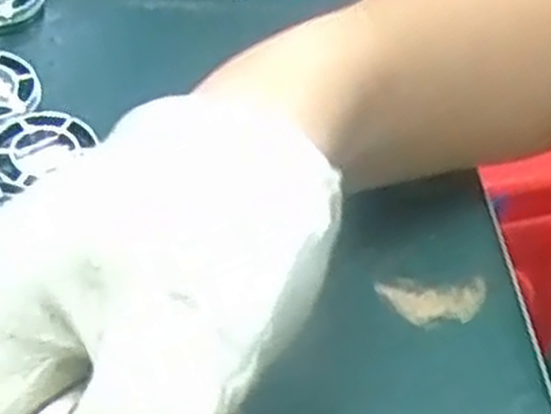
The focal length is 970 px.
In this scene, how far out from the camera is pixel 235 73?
0.830 feet

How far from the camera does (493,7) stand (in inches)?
12.33

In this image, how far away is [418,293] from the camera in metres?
0.325

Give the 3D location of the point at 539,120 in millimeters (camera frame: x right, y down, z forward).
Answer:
(88, -29, 341)

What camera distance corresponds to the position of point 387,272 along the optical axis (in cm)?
32.9

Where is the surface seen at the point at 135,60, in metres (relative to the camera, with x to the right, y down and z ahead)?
(-0.059, -0.061, 0.405)

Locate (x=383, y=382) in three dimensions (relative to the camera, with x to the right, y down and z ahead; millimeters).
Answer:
(33, 53, 300)

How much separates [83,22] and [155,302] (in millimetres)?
236

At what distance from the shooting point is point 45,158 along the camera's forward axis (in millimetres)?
330

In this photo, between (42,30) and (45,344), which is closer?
(45,344)

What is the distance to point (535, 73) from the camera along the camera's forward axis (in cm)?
32.5

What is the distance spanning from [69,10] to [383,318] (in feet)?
0.612

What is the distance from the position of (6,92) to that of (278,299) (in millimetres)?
196

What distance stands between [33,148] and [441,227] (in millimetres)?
146

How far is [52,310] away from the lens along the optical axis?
180mm

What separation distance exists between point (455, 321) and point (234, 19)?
0.173 metres

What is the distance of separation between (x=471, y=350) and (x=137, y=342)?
0.515ft

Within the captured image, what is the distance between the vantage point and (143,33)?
406 millimetres

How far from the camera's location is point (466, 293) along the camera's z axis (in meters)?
0.328
